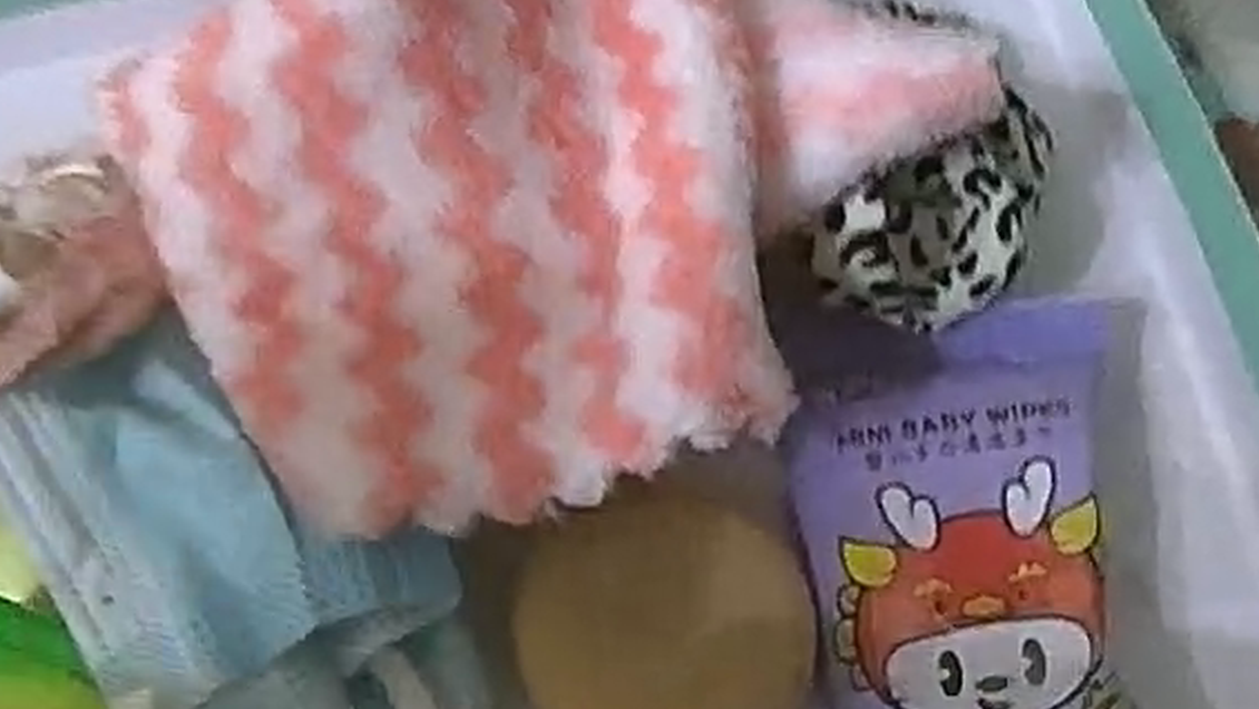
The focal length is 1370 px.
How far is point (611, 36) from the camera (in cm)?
20.8
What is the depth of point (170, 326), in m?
0.22
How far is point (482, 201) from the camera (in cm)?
20.1
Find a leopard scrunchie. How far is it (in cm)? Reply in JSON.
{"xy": [937, 235], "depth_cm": 22.6}
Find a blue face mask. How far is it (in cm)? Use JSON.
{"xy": [188, 565], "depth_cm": 21.2}
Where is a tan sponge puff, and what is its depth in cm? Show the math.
Pixel: (665, 643)
Endpoints: (512, 665), (810, 600)
Apparent size = √((810 - 512)² + (665 - 600)²) = 305 px
Actual size ≈ 5.0 cm
Depth = focal length · actual size / apparent size = 1370 · 5.0 / 305 = 22.5 cm
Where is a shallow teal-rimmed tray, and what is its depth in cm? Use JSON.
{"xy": [1215, 518], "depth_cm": 23.8}
